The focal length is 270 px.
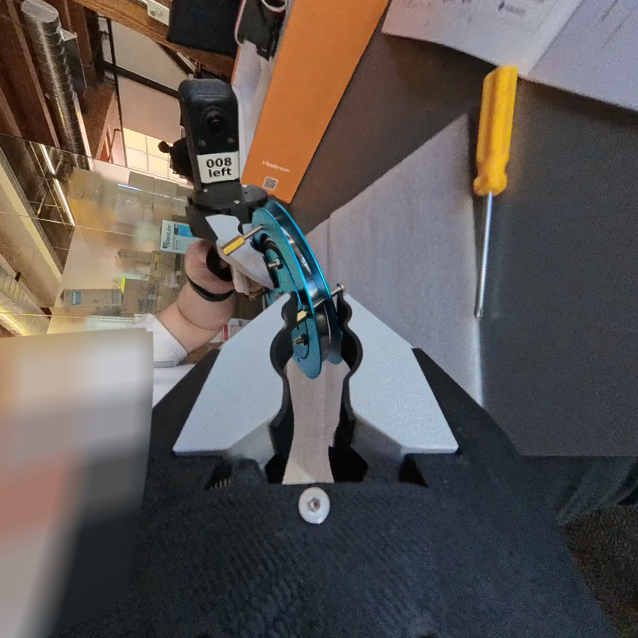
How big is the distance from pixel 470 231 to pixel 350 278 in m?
0.13

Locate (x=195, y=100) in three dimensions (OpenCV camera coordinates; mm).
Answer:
(-97, -171, 209)

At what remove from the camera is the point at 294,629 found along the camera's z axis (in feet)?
0.12

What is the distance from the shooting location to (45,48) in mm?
3568

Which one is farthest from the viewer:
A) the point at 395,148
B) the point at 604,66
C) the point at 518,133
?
the point at 395,148

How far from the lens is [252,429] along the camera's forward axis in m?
0.07

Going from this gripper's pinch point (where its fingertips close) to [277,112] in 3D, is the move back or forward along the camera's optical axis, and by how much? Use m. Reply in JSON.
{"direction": "forward", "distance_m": 0.171}

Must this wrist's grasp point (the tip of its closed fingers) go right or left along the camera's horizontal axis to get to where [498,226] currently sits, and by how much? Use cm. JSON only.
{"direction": "right", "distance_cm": 10.7}

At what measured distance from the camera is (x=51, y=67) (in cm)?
373.5

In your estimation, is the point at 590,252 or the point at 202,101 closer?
the point at 590,252

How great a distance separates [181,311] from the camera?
0.48 metres

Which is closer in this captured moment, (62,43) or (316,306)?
(316,306)

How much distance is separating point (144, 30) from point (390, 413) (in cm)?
296.6

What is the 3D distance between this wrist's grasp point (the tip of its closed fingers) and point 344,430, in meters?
0.16

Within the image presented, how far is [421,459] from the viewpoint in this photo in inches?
2.43

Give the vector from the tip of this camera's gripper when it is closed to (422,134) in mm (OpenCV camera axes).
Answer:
(84, -133, 59)

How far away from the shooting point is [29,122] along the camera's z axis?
15.159 ft

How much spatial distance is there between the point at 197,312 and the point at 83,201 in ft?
10.40

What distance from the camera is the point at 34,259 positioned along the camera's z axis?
3.45 metres

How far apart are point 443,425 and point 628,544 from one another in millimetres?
1081

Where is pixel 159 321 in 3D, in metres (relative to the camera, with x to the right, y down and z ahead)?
(-0.293, 0.005, 0.490)

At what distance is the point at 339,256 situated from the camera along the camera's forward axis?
29.9cm

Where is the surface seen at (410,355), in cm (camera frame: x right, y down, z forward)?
(3.1, 1.3, 9.2)

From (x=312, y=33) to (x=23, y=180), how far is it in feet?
13.68

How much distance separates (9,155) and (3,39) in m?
2.84

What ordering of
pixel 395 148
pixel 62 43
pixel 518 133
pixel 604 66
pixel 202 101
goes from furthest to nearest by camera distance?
pixel 62 43 > pixel 395 148 > pixel 202 101 > pixel 518 133 > pixel 604 66

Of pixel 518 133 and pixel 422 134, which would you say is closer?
pixel 518 133
